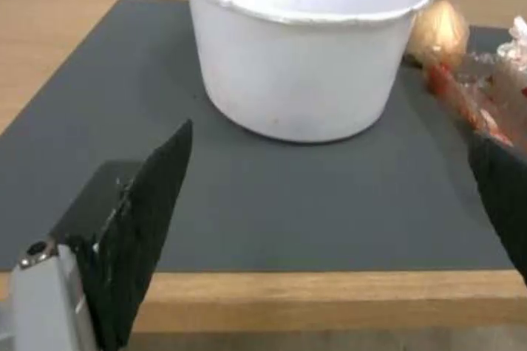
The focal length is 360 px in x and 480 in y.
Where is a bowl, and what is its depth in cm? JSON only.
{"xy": [301, 38], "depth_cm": 26.7}
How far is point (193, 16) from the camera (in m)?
0.306
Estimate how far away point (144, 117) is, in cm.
31.9
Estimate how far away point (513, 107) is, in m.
0.371
